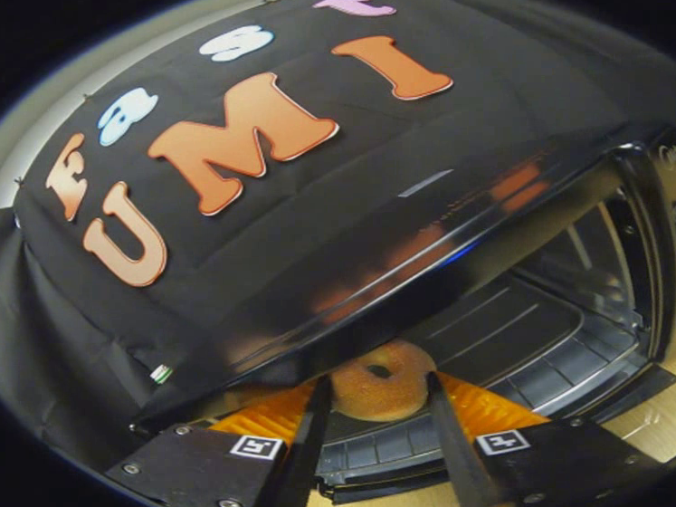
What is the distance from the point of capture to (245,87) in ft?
1.694

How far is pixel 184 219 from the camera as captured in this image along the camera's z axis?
620mm

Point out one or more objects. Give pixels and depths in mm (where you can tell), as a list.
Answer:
- oven door (603, 395): 111 mm
- open oven (566, 300)
- doughnut (381, 380)
- toaster oven (476, 236)

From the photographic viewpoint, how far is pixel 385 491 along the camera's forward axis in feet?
0.539

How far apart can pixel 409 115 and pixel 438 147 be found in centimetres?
9.8

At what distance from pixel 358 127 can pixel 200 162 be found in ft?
1.147

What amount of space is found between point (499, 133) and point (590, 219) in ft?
1.856

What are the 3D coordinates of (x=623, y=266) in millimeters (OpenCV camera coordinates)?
(128, 3, 86)

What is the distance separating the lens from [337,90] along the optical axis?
0.532 metres

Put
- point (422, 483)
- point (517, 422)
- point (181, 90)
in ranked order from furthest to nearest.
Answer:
1. point (181, 90)
2. point (422, 483)
3. point (517, 422)

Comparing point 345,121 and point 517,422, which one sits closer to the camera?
point 517,422

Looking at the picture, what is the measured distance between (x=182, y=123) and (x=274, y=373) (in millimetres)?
665

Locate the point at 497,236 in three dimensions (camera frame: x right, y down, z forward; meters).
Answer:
(0.053, -0.007, 0.088)

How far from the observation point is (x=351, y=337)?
0.333ft

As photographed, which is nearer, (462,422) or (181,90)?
(462,422)

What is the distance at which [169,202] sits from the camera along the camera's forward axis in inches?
23.71

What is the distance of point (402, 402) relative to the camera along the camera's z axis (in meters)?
0.123

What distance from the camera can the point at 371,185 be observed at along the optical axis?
58.5 centimetres
